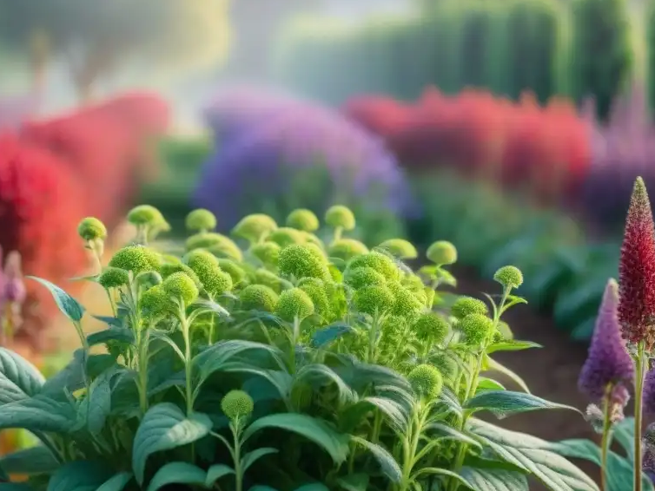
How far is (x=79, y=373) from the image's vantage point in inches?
90.8

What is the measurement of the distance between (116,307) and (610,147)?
4868 mm

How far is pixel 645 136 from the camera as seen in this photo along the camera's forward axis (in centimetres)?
662

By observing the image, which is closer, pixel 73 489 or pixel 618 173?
pixel 73 489

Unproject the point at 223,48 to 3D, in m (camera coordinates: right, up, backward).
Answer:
(-3.93, 7.48, -37.04)

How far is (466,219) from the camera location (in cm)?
753

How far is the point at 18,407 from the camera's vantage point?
2050 mm

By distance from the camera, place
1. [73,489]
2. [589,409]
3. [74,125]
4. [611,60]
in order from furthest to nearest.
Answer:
[611,60] → [74,125] → [589,409] → [73,489]

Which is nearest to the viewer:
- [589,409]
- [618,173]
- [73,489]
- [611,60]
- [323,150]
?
[73,489]

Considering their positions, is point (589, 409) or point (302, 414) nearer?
point (302, 414)

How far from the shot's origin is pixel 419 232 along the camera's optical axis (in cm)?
811

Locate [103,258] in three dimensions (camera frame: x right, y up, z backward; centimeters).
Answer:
(-146, -9, -638)

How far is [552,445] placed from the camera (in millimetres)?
2419

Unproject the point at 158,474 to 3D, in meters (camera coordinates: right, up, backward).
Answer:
(-0.32, -0.44, -1.87)

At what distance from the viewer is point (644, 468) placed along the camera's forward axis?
2259 millimetres

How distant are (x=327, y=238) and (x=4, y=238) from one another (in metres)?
1.57

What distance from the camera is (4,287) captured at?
3.43m

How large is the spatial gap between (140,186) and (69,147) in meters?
3.59

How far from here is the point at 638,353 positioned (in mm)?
2162

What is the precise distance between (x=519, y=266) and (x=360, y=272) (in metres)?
4.05

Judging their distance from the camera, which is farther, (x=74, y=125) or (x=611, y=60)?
(x=611, y=60)

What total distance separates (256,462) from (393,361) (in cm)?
38

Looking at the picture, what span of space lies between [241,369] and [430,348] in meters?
0.44
